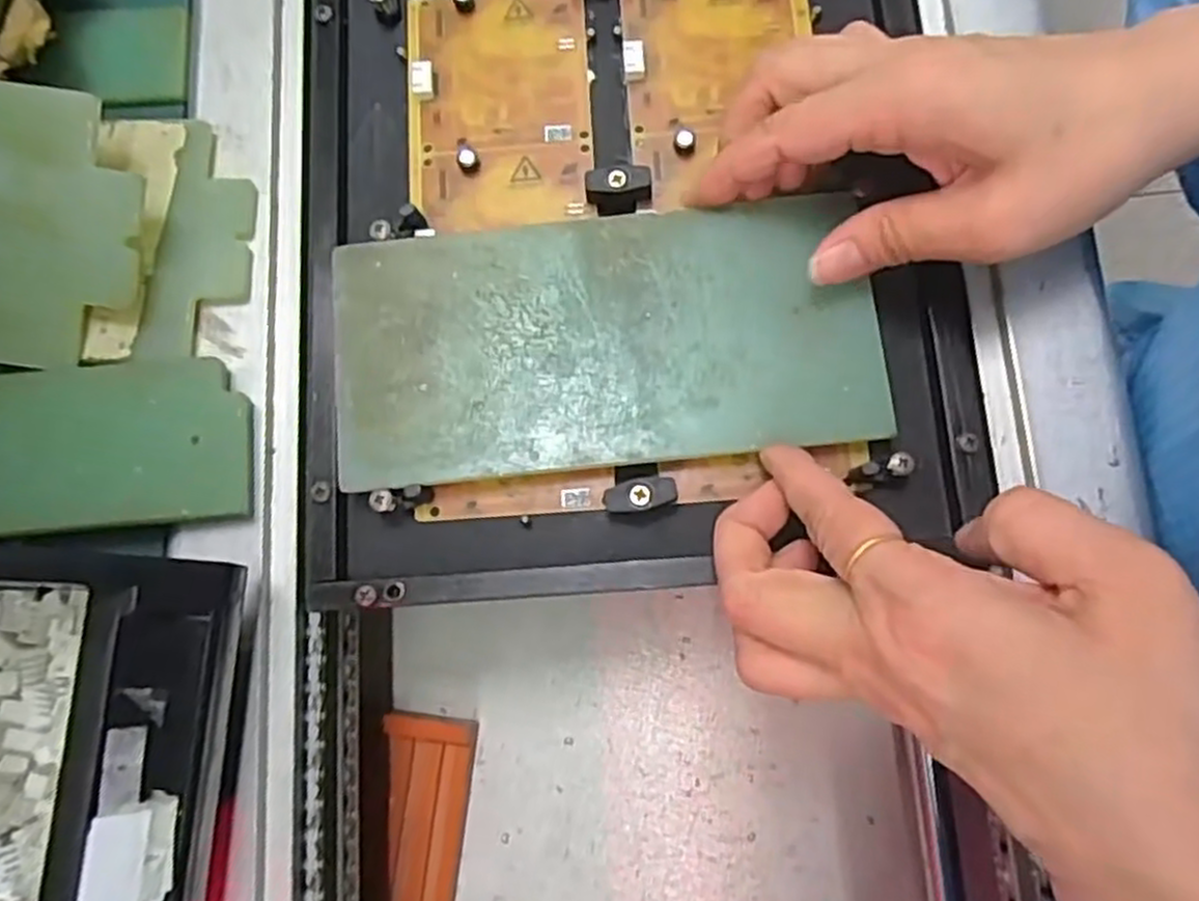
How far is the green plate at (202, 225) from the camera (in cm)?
29.7
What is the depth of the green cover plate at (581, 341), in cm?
28.2
